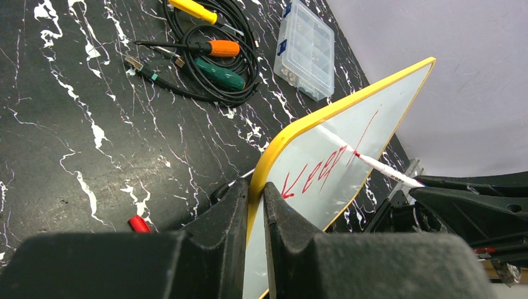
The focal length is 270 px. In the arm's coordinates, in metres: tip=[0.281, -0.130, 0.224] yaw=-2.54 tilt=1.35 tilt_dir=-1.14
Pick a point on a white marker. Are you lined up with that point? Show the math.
White marker: at (404, 180)
Spot straight below the gripper: (254, 184)
Error right in the image ≈ 0.201 m
Error up in the image ≈ 0.044 m
Image right, in the arm's axes = (cos(yaw), sin(yaw)) = (cos(-2.54), sin(-2.54)) = (-0.824, -0.566)
Image up, in the arm's axes = (-sin(yaw), cos(yaw)) = (0.566, -0.824)
Move = error right × image right + error up × image up = 0.201 × (-0.824, -0.566) + 0.044 × (0.566, -0.824) = (-0.141, -0.150) m
New position = tip + move = (0.281, -0.130) + (-0.141, -0.150) = (0.140, -0.280) m
Distance to move = √((-0.141)² + (-0.150)²) = 0.206 m
Lined up (within 0.02 m)? 0.206 ≥ 0.02, so no
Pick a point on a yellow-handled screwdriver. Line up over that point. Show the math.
Yellow-handled screwdriver: at (197, 14)
Spot straight below the gripper: (254, 184)
Error right in the image ≈ 0.016 m (measured parallel to the ground, though from here the point appears left of the landing spot)
Error up in the image ≈ 0.326 m
Image right, in the arm's axes = (cos(yaw), sin(yaw)) = (cos(-2.54), sin(-2.54)) = (-0.824, -0.566)
Image up, in the arm's axes = (-sin(yaw), cos(yaw)) = (0.566, -0.824)
Move = error right × image right + error up × image up = 0.016 × (-0.824, -0.566) + 0.326 × (0.566, -0.824) = (0.171, -0.278) m
New position = tip + move = (0.281, -0.130) + (0.171, -0.278) = (0.452, -0.408) m
Distance to move = √(0.171² + (-0.278)²) = 0.326 m
Lined up to begin with (within 0.02 m)? 0.326 ≥ 0.02, so no
